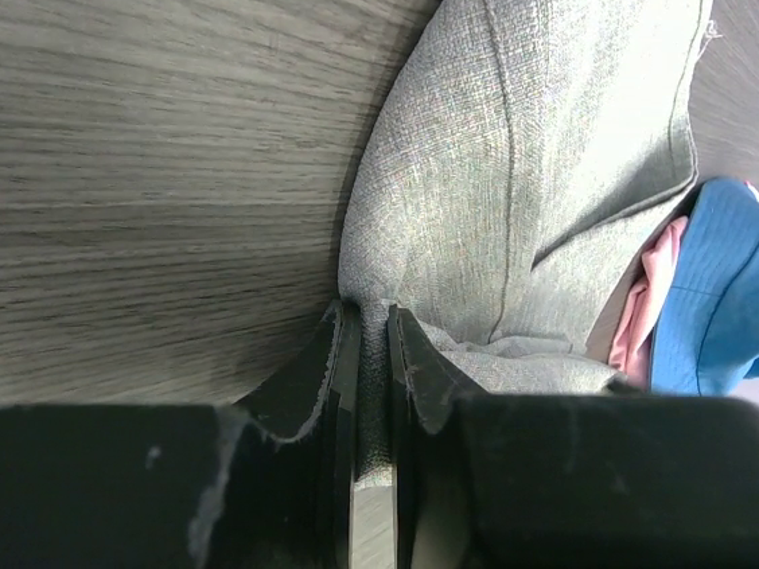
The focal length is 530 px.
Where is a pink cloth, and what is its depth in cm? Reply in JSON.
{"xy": [645, 307], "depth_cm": 38.1}
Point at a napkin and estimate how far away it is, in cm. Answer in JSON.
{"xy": [532, 166], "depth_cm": 17.2}
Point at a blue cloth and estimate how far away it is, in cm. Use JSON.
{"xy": [732, 273], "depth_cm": 38.8}
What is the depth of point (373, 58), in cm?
12.4
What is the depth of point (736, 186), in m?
0.43
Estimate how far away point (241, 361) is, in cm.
13.2
